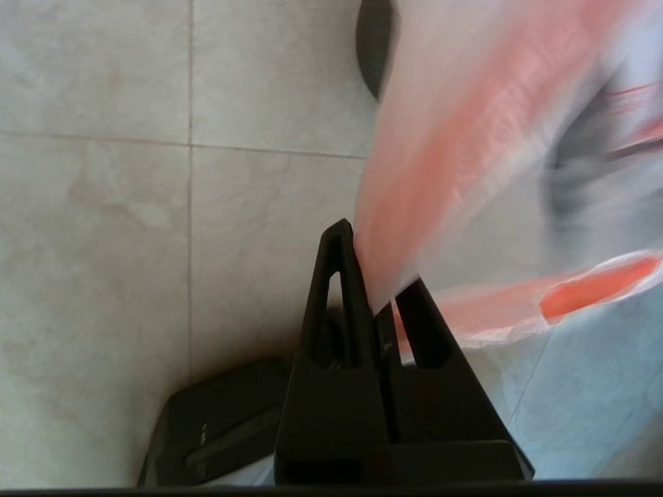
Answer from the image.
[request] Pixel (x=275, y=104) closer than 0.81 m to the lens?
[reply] Yep.
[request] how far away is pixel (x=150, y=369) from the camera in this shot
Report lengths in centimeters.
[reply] 64 cm.
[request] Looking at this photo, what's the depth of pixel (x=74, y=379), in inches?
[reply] 24 in.
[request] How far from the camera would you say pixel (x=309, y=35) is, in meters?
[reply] 0.49 m.
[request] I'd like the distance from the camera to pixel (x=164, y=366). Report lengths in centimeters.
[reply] 64 cm.
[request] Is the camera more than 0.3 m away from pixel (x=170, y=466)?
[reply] Yep.
